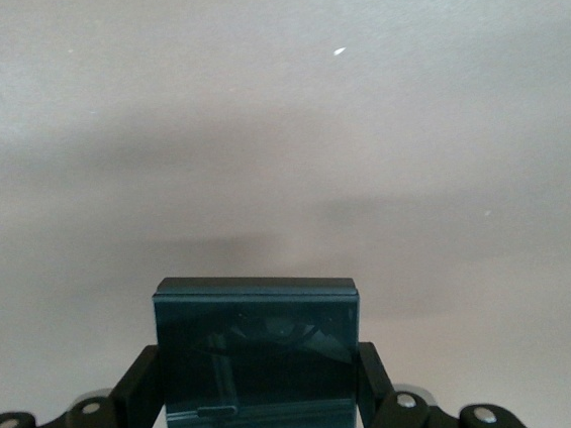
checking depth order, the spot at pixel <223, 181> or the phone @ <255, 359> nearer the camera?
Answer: phone @ <255, 359>
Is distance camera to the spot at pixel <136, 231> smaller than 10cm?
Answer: Nope
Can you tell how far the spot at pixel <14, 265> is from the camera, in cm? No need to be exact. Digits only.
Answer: 25
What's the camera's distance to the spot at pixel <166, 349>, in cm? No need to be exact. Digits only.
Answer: 14
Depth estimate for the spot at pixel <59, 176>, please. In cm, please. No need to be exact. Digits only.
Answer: 23
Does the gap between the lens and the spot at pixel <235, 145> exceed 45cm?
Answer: Nope
